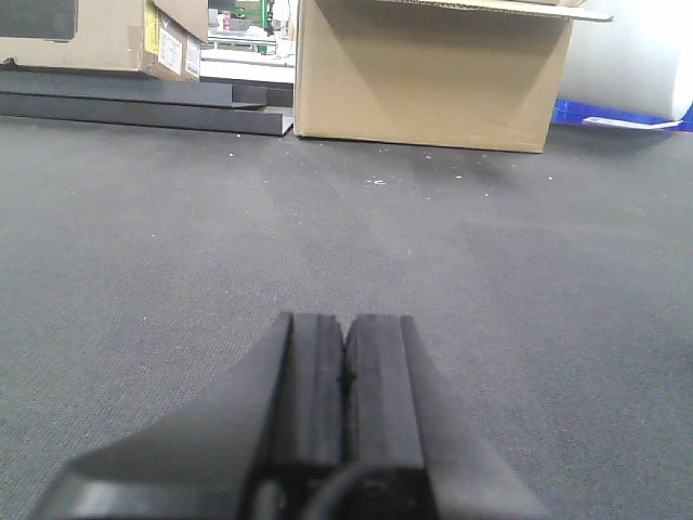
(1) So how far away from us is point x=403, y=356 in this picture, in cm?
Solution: 9.7 cm.
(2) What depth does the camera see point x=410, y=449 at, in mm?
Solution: 74 mm.
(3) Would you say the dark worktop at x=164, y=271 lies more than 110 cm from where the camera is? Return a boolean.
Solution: False
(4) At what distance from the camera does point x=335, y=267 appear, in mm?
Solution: 479 mm.
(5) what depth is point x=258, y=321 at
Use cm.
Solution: 38.4 cm.
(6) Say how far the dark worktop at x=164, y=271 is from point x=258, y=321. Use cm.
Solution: 11.1 cm.
